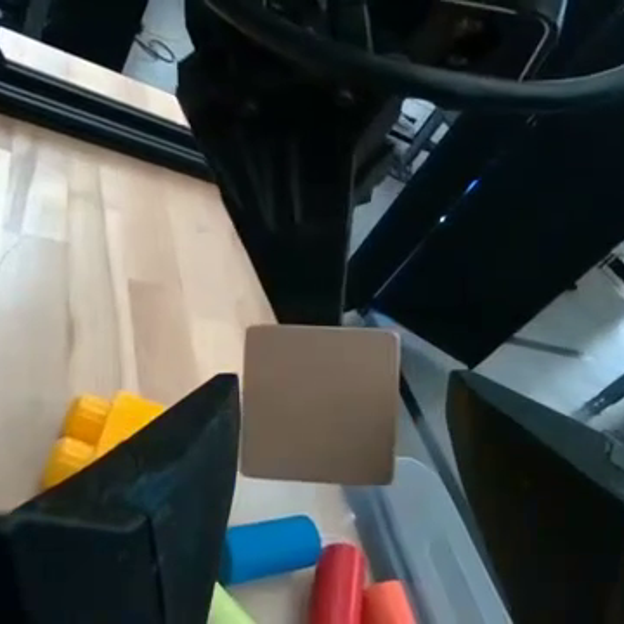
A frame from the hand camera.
Is the small yellow plastic block near [89, 408] left or right of the robot hand?
=> left
How much more must the gripper move forward for its fingers to be level with the small yellow plastic block near [89, 408]?
=> 0.178 m
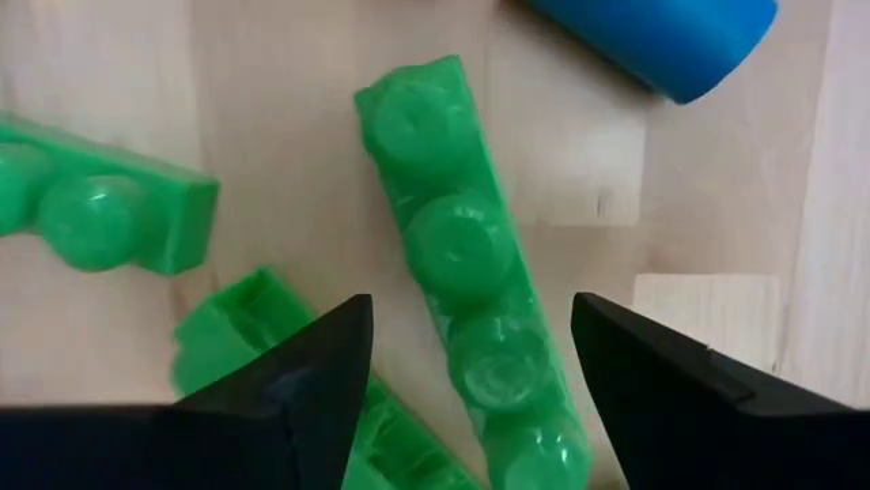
Is the blue cylinder near [677, 41] left or right of the robot hand?
=> right
How much more must the gripper move forward for its fingers to be level with the blue cylinder near [677, 41]?
=> 0.017 m
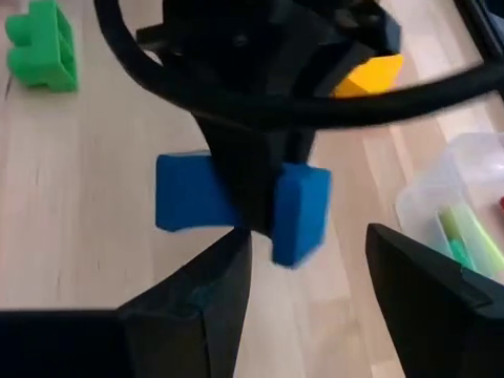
Is the yellow block near [371, 79] left or right of the robot hand?
=> right
How much more must the gripper move forward for its fingers to be level with the yellow block near [371, 79]?
=> 0.227 m
